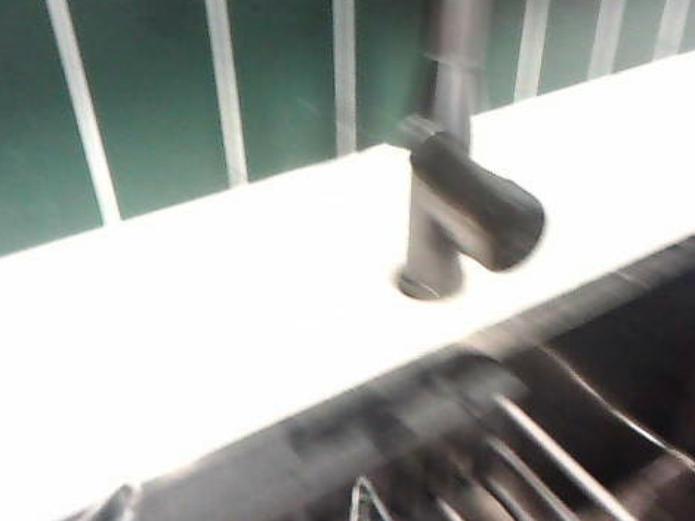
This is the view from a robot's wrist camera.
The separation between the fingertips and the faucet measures 255 mm.
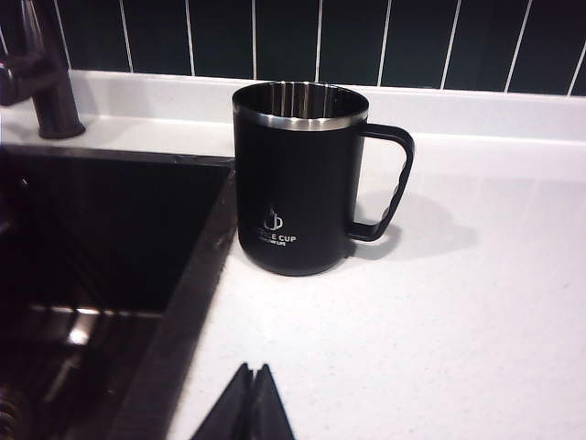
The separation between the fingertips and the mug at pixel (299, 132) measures 152 mm.
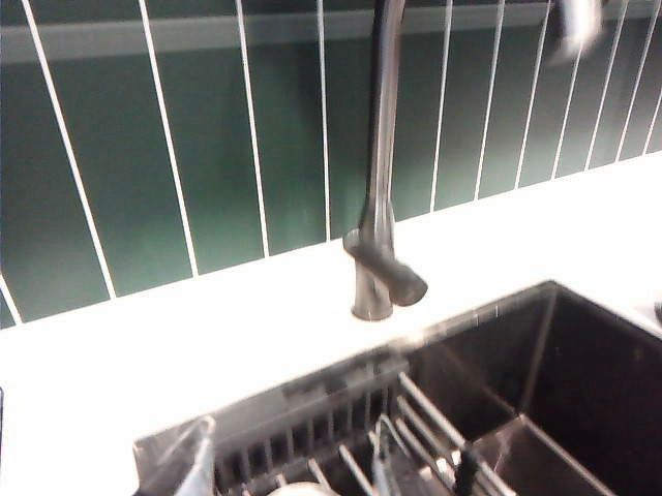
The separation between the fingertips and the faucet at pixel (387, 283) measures 327 mm.
